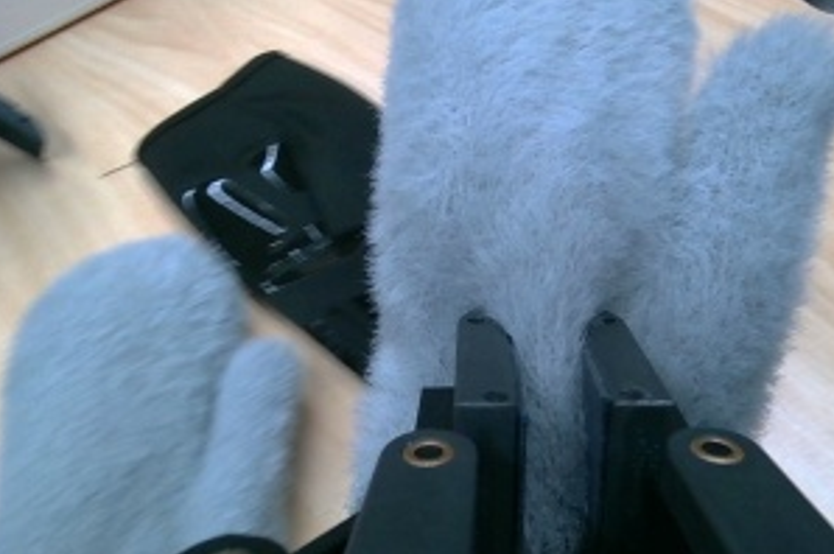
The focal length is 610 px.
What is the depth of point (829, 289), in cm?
22.9
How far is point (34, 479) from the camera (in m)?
0.180
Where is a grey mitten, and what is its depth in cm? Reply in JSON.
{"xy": [146, 401], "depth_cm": 19.6}
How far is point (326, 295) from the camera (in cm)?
23.5
